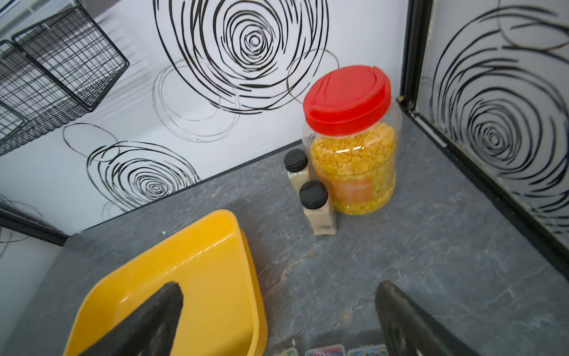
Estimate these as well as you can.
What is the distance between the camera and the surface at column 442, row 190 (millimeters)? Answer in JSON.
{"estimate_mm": 334}
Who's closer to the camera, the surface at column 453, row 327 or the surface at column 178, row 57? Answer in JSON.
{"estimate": "surface at column 453, row 327"}
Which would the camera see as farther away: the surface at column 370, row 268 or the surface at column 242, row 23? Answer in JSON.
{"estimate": "surface at column 242, row 23"}
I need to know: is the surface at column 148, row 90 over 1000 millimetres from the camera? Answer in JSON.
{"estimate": false}
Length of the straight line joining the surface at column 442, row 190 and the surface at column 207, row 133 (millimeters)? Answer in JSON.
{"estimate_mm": 519}
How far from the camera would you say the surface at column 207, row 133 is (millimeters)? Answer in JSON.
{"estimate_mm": 530}
